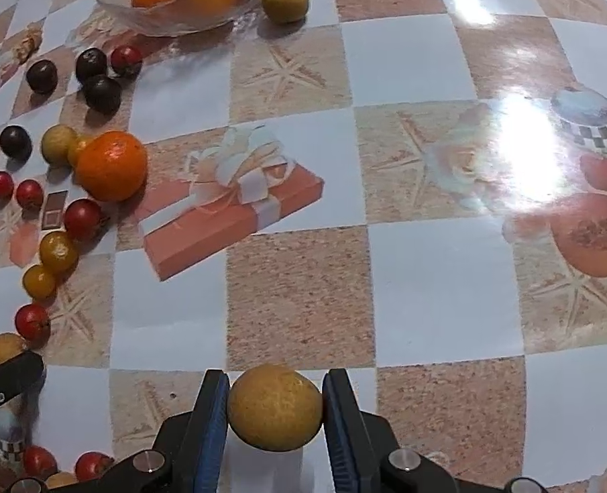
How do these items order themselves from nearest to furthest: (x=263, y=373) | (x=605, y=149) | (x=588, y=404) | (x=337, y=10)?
(x=263, y=373)
(x=588, y=404)
(x=605, y=149)
(x=337, y=10)

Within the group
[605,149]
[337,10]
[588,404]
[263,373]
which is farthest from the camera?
[337,10]

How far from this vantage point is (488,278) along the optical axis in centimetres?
17.0

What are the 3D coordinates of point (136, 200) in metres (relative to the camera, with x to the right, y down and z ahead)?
(-0.092, -0.026, 0.214)

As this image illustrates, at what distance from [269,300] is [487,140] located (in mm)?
132

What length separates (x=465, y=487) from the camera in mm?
66

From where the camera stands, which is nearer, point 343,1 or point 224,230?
point 224,230

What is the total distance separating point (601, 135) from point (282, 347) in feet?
0.661

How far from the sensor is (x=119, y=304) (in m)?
0.199

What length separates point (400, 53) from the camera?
20.8 centimetres

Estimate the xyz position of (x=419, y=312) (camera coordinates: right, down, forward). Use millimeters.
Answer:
(50, 28, 172)

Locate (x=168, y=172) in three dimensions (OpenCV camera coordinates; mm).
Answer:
(-73, -42, 215)

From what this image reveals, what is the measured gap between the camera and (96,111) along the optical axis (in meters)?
0.232

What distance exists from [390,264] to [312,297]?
0.122 feet

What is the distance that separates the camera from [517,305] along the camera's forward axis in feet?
0.538

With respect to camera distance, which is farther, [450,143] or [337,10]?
[337,10]

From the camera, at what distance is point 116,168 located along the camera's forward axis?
19.0 centimetres

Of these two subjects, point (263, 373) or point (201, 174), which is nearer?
point (263, 373)

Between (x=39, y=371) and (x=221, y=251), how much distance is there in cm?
12.3

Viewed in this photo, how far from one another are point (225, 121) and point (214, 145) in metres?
0.016

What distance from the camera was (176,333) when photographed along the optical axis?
18.9 cm

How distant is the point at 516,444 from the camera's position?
147 mm

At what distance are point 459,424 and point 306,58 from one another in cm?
20.3
